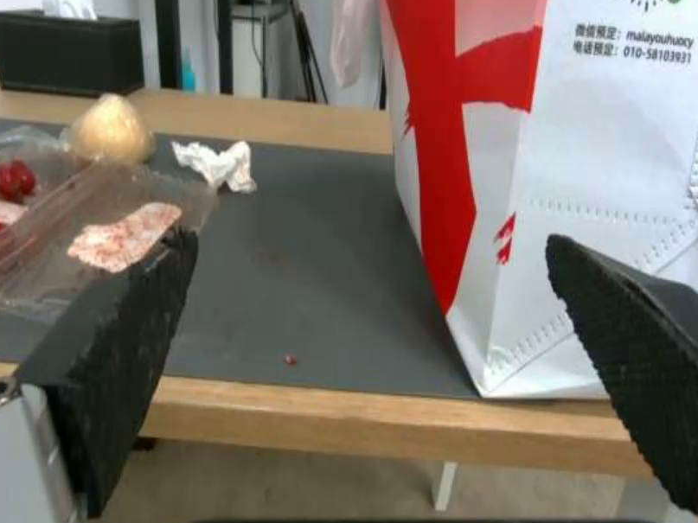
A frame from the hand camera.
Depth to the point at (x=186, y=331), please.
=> From the lens, the point at (x=186, y=331) is about 292 mm away.
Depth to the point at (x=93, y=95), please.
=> From the lens, the point at (x=93, y=95) is about 709 mm away.
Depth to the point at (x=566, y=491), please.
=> From the lens, the point at (x=566, y=491) is about 1214 mm away.
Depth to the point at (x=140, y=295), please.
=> From the lens, the point at (x=140, y=295) is about 93 mm away.
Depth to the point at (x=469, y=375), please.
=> From the lens, the point at (x=469, y=375) is about 292 mm away.
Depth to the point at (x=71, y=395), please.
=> From the lens, the point at (x=71, y=395) is about 70 mm away.
